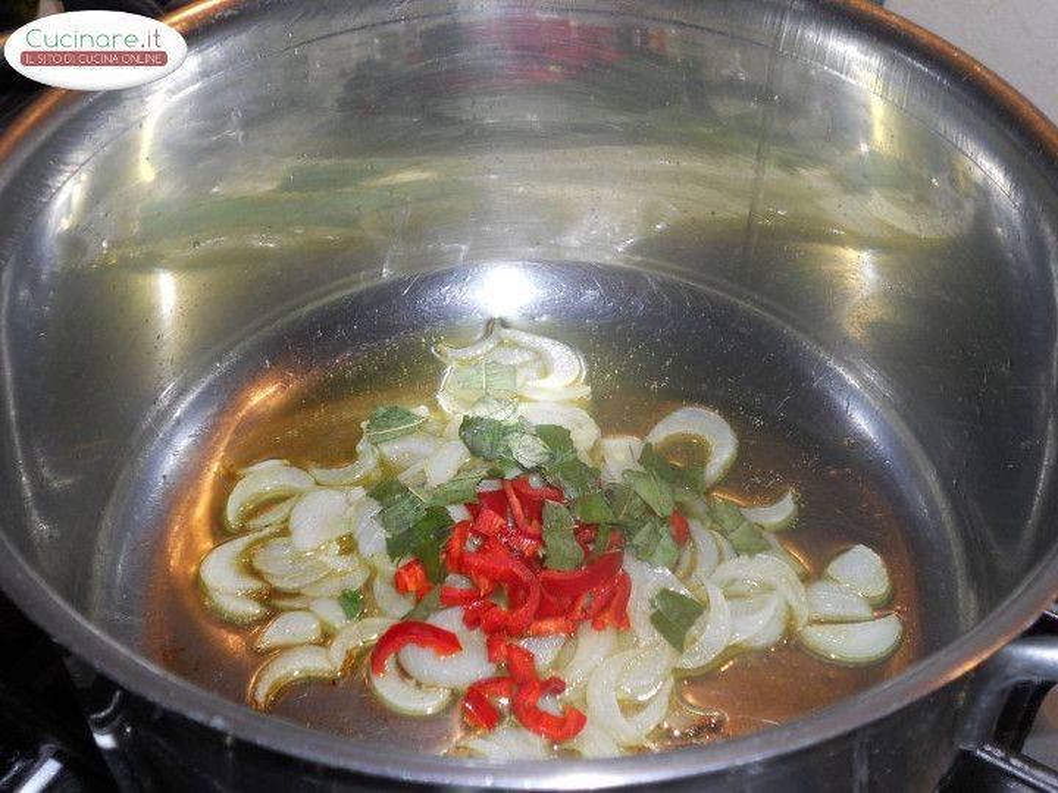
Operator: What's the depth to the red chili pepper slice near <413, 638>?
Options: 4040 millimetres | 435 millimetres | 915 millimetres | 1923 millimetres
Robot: 435 millimetres
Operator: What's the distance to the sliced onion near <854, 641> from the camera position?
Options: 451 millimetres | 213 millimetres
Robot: 451 millimetres
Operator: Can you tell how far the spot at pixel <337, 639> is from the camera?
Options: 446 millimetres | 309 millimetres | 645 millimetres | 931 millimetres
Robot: 446 millimetres
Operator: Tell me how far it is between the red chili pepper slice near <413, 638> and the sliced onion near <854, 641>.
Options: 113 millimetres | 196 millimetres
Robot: 113 millimetres
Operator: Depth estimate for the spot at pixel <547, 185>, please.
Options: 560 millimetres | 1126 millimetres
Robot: 560 millimetres
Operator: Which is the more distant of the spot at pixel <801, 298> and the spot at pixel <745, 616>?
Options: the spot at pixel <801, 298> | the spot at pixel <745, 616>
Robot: the spot at pixel <801, 298>
